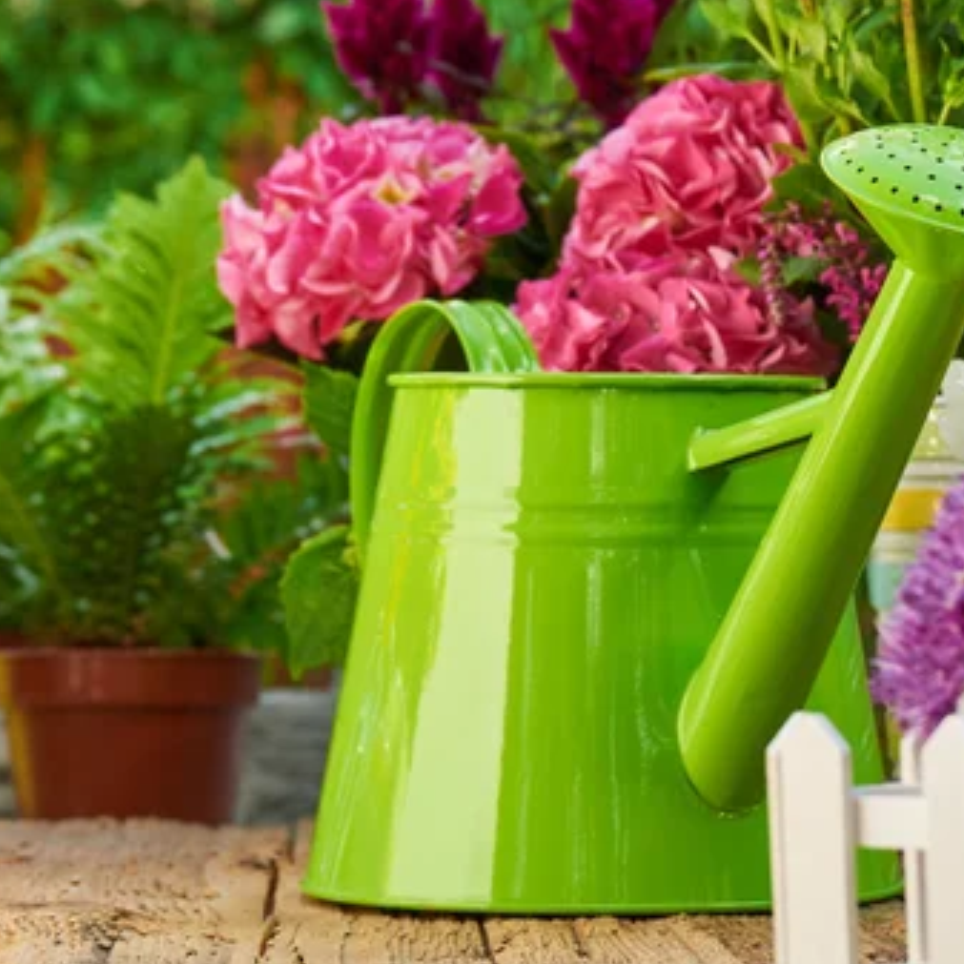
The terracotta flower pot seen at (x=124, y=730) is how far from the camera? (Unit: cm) Depth: 179.2 centimetres.
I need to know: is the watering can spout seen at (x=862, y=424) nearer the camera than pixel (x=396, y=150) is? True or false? true
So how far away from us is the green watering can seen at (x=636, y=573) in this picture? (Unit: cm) 131.0 centimetres, roughly.
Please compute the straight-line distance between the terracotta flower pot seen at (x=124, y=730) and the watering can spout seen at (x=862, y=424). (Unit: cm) ~73.0 centimetres
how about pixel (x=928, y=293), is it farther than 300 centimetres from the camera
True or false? false
